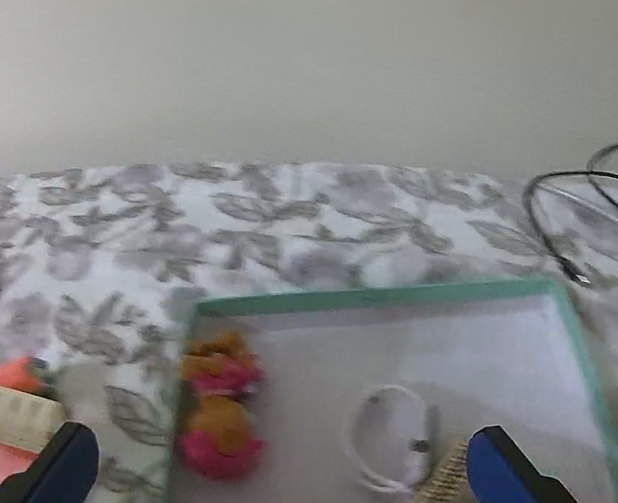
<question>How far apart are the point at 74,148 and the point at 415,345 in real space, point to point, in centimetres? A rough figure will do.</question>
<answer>Roughly 43 centimetres</answer>
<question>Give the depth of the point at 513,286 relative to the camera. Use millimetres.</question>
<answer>Roughly 260 millimetres</answer>
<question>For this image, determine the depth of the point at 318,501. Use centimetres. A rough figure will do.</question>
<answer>Roughly 20 centimetres</answer>
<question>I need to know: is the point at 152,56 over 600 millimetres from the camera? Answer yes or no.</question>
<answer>No</answer>
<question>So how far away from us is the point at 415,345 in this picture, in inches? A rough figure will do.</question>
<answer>Roughly 10 inches</answer>
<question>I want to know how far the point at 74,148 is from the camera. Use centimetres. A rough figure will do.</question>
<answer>Roughly 46 centimetres</answer>
